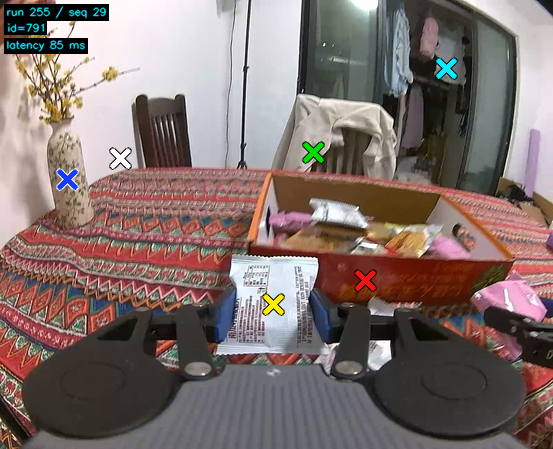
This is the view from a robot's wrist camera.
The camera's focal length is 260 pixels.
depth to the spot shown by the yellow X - 14 cm
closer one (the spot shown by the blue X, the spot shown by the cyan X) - the spot shown by the blue X
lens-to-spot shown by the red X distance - 23 cm
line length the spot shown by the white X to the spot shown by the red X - 76 cm
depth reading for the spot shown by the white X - 67 cm
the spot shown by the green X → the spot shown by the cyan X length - 255 cm
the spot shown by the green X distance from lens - 116 cm
